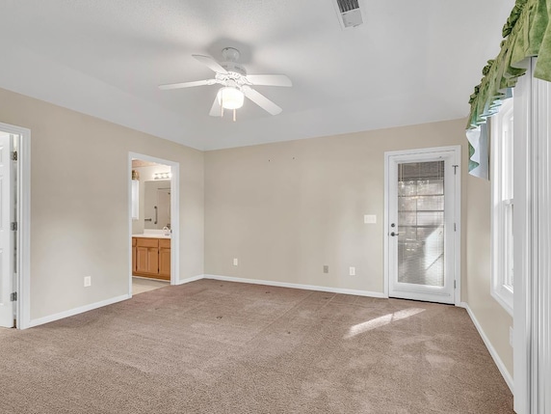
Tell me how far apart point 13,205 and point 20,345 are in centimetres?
147

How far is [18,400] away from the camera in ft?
6.50

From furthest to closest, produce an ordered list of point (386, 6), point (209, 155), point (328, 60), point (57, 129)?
point (209, 155)
point (57, 129)
point (328, 60)
point (386, 6)

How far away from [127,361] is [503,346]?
307 cm

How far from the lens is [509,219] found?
7.70ft

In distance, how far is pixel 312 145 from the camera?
188 inches

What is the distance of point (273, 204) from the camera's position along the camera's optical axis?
16.8ft

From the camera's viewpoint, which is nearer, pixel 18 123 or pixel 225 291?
pixel 18 123

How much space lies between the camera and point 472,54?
242 centimetres

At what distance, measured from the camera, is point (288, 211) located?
196 inches

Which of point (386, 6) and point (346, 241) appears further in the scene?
point (346, 241)

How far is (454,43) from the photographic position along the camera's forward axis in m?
2.39

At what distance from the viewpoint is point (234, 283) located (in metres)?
5.27

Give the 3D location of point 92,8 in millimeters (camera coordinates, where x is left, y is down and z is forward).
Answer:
(1363, -1485, 2182)

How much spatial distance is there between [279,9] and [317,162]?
9.11 ft

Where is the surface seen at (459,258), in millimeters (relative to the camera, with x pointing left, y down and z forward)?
(-2522, 697, 3839)

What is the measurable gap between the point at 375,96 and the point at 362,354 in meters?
3.05

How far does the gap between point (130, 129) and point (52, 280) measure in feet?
7.35

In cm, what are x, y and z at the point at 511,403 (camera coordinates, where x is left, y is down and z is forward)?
(-157, 131, 187)

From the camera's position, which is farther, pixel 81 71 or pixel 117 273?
pixel 117 273

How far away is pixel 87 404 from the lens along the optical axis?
1929 millimetres

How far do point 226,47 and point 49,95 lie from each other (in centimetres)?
219

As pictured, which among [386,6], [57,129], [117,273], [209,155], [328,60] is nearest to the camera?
[386,6]
